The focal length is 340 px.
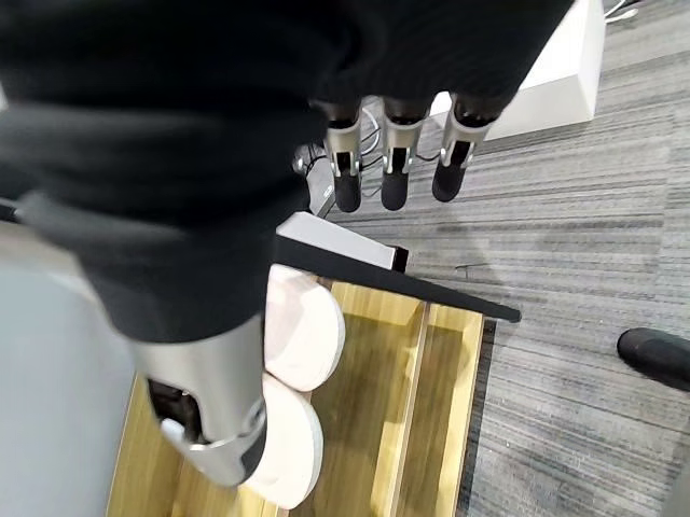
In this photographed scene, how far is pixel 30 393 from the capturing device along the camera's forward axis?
352 mm

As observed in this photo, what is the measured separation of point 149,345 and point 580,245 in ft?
2.28

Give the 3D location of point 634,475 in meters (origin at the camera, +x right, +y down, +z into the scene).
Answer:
(0.432, 0.284, 0.474)

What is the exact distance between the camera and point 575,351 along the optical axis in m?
0.55

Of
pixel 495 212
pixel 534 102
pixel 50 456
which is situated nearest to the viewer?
pixel 50 456

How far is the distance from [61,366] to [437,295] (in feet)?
1.42

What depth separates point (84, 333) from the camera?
0.38 m

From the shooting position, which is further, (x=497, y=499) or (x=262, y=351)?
(x=497, y=499)

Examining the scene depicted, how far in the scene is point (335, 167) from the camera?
0.15 meters

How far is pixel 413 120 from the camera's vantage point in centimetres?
12.8

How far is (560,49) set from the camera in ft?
1.71

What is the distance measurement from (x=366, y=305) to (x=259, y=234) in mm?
445

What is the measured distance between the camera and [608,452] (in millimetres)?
500

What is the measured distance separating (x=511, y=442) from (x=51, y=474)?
2.186 ft

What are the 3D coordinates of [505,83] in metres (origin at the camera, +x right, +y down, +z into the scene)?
(0.038, -0.042, 0.074)

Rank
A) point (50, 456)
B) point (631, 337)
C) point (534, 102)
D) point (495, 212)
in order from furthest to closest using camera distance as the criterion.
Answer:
1. point (495, 212)
2. point (534, 102)
3. point (631, 337)
4. point (50, 456)

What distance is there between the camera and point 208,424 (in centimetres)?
6.3

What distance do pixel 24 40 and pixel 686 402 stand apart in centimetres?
69.5

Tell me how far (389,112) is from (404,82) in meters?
0.06

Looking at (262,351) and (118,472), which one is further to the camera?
(118,472)

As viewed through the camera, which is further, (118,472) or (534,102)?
(534,102)

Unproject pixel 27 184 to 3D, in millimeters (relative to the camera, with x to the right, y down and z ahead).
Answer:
(-133, -40, 146)

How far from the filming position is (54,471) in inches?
14.52
